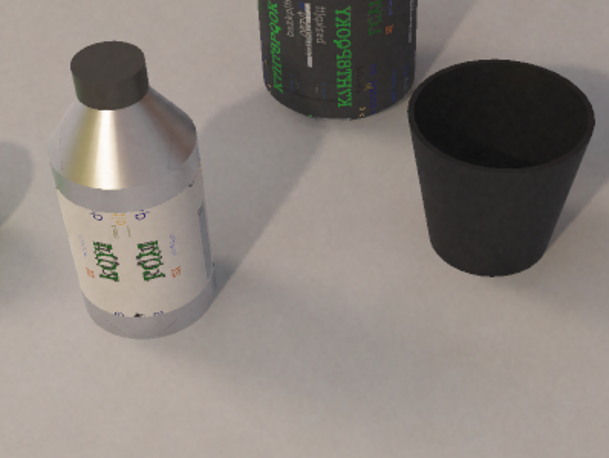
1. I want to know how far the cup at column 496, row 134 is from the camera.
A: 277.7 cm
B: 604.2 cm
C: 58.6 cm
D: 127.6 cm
C
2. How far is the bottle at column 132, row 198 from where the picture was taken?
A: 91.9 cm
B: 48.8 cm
B
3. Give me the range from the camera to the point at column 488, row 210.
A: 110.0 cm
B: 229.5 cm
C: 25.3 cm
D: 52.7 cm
D
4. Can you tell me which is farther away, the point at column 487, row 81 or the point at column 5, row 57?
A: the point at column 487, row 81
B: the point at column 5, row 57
B
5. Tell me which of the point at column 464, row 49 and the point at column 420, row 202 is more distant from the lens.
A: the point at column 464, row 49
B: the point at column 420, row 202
A
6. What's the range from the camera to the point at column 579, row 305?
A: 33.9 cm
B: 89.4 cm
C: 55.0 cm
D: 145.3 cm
C
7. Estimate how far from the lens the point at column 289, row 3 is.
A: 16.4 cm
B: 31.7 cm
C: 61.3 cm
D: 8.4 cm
C
